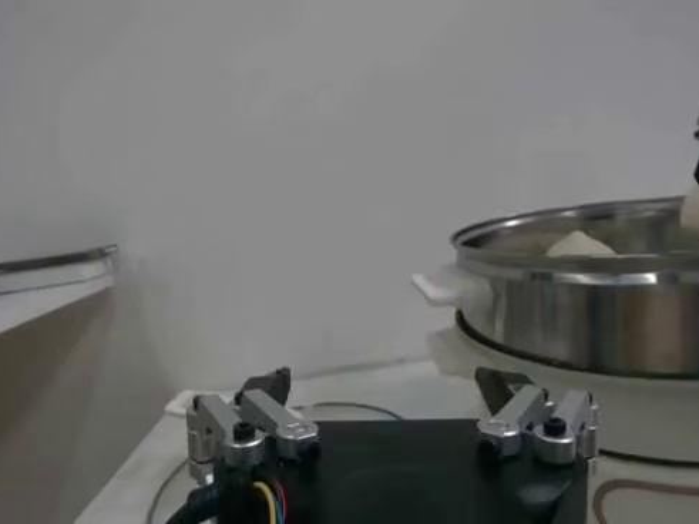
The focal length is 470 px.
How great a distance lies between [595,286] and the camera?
265mm

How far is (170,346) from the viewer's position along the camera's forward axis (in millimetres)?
724

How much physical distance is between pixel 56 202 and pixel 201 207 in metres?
0.212

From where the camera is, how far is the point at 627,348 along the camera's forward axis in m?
0.263

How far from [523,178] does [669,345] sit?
1.475 feet

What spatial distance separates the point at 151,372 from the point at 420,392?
0.419m

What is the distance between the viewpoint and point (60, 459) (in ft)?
2.506

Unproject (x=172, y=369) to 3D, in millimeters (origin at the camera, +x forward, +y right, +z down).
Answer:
(731, -275, 167)

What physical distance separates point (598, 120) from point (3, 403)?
1.000 meters

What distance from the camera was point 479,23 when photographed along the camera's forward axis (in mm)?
629

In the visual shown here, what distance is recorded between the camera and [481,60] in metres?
0.638

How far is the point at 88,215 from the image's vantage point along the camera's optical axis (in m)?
0.689

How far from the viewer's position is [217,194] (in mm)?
680

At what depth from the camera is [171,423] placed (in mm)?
639

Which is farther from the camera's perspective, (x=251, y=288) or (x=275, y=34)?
(x=251, y=288)

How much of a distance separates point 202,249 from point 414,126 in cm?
35.5

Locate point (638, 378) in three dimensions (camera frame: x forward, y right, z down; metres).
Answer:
(0.261, 0.166, 0.066)

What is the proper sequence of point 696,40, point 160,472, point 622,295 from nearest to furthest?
point 622,295
point 160,472
point 696,40

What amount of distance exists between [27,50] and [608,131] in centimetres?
81.6

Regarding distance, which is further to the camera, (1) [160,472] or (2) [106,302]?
(2) [106,302]

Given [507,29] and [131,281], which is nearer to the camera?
[507,29]

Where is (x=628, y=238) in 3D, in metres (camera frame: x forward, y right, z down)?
(0.473, 0.288, -0.024)

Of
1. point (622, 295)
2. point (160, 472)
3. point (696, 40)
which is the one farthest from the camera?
point (696, 40)
